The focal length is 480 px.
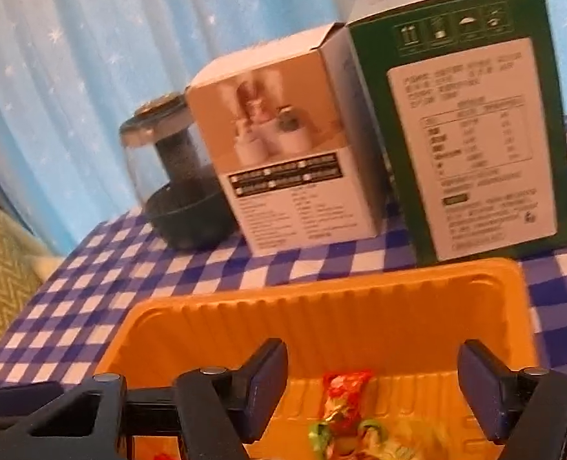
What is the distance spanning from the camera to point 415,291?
0.27m

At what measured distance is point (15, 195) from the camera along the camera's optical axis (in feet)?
4.38

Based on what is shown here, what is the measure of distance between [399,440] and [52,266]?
1.24m

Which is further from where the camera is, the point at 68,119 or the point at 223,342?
the point at 68,119

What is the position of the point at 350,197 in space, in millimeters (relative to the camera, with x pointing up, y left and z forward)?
(29, -61, 435)

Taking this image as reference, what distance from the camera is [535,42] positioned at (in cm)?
25.8

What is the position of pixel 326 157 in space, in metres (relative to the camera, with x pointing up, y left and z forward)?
(0.063, -0.037, 0.420)

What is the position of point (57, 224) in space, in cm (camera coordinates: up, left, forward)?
(1.8, 68.5, 134.7)

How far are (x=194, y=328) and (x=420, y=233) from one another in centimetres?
18.0

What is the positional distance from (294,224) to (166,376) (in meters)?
0.20

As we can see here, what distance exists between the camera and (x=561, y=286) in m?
0.30

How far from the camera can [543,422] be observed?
0.220 ft

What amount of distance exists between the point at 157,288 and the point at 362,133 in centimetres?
27.5

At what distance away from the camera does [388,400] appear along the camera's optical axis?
28.3cm

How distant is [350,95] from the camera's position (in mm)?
410

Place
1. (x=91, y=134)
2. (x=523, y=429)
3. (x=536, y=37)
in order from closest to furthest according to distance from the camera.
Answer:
1. (x=523, y=429)
2. (x=536, y=37)
3. (x=91, y=134)

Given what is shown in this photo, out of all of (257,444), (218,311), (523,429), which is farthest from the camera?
(218,311)

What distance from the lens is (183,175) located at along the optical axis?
542 millimetres

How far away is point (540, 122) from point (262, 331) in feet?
0.77

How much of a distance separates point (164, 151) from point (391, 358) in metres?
0.35

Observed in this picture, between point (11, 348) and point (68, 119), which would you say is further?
point (68, 119)

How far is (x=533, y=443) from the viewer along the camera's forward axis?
0.06m

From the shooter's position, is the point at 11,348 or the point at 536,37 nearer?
the point at 536,37
